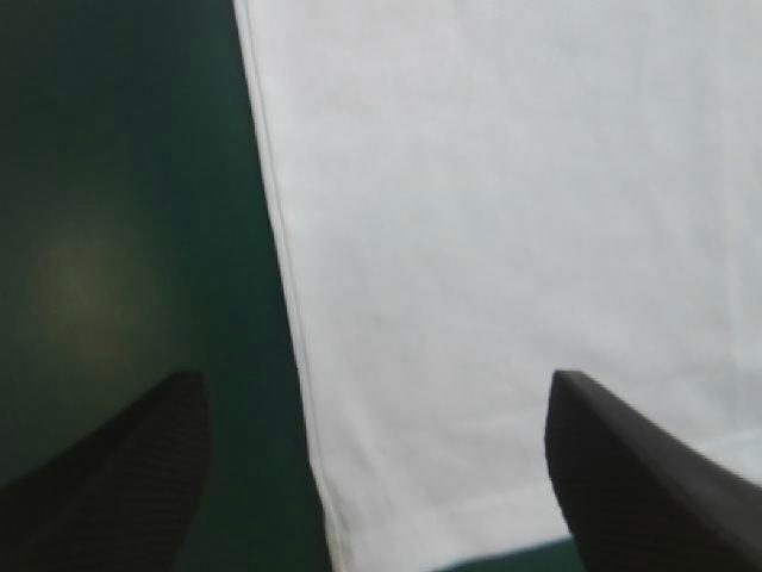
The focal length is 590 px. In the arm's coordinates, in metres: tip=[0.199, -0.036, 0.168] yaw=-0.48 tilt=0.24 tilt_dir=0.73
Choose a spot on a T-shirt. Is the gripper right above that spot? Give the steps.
T-shirt: pixel (513, 215)
Where the gripper would land: (358, 313)
Gap right in the image ~ 0.057 m
Gap up in the image ~ 0.032 m
Image right, in the arm's axes = (cos(yaw), sin(yaw)) = (cos(-0.48), sin(-0.48)) = (0.887, -0.462)
Image up, in the arm's axes = (-sin(yaw), cos(yaw)) = (0.462, 0.887)
Move = gap right * image right + gap up * image up = 0.057 * (0.887, -0.462) + 0.032 * (0.462, 0.887) = (0.065, 0.002) m
New position = tip + move = (0.199, -0.036) + (0.065, 0.002) = (0.264, -0.034) m
Distance to move = sqrt(0.065**2 + 0.002**2) = 0.065 m
Lined up (within 0.02 m)? 0.065 >= 0.02, so no
